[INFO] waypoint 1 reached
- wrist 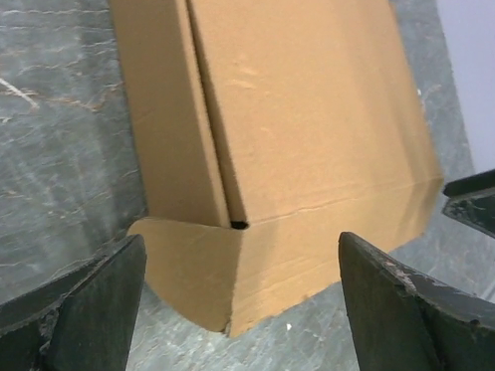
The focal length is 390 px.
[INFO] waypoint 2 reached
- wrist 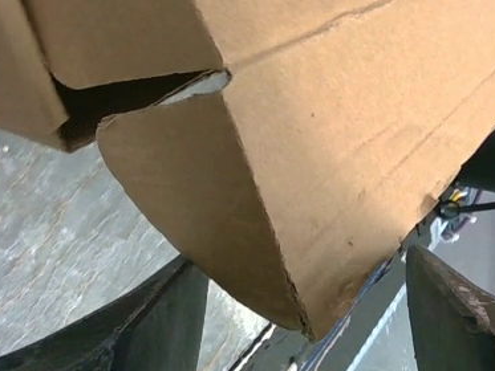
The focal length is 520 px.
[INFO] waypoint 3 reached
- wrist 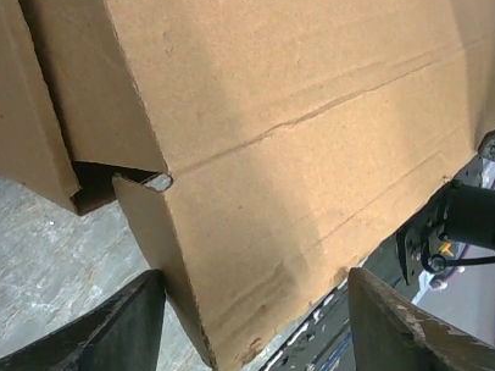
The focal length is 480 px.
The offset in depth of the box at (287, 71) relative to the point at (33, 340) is -70 millimeters.
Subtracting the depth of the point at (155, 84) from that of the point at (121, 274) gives 129 millimeters.
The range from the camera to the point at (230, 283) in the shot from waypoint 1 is 177 millimeters.
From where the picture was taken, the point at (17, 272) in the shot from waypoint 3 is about 198 millimeters away.
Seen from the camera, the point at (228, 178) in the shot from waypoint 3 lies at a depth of 123 millimeters.
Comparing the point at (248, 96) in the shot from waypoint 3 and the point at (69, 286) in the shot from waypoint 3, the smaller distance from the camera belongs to the point at (248, 96) in the shot from waypoint 3.
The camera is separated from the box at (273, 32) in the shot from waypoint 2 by 94 millimeters.
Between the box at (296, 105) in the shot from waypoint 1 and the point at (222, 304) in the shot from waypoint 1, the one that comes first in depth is the point at (222, 304) in the shot from waypoint 1.
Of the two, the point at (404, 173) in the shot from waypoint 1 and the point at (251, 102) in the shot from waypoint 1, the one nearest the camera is the point at (251, 102) in the shot from waypoint 1.
